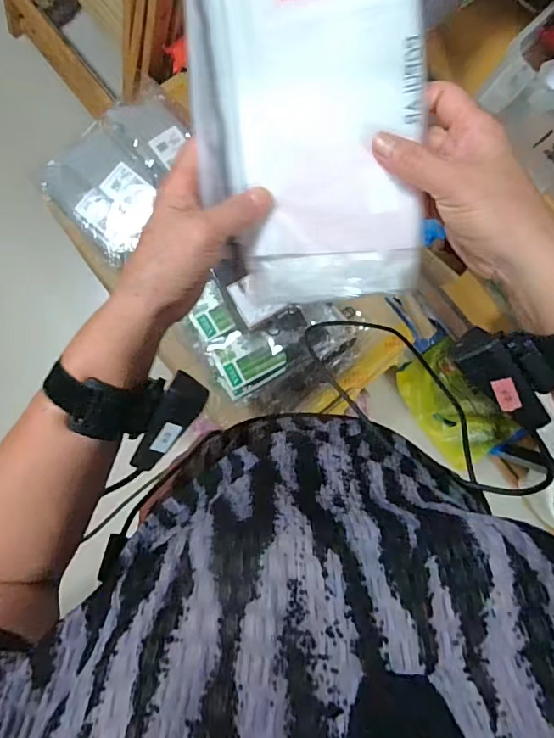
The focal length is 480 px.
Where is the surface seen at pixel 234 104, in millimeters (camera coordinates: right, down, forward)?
(-28, -171, 291)

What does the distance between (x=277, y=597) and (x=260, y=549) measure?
2.0 centimetres

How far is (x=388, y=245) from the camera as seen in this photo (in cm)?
31.2

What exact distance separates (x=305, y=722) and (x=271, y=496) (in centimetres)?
9.7

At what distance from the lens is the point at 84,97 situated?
47.23 inches

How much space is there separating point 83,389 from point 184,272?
0.317 feet

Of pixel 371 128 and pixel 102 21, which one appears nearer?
pixel 371 128

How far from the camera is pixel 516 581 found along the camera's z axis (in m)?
0.206

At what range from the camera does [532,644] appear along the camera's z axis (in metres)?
0.191

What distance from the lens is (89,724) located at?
176mm

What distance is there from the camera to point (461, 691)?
7.27 inches

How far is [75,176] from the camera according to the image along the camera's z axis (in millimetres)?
878

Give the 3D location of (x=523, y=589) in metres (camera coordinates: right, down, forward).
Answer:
(0.095, 0.084, 0.203)

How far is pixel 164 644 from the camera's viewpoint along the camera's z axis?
186mm

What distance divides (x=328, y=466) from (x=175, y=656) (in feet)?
0.486

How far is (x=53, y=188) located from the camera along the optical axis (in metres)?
0.875

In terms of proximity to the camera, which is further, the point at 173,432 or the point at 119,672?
the point at 173,432

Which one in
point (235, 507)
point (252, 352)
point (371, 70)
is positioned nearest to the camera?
point (235, 507)

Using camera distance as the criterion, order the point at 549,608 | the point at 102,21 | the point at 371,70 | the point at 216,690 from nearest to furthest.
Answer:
the point at 216,690, the point at 549,608, the point at 371,70, the point at 102,21

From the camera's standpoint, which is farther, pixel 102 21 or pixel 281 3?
pixel 102 21

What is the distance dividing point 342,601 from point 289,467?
103mm

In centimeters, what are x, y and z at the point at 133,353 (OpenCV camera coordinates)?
(-9.2, -1.2, 30.1)
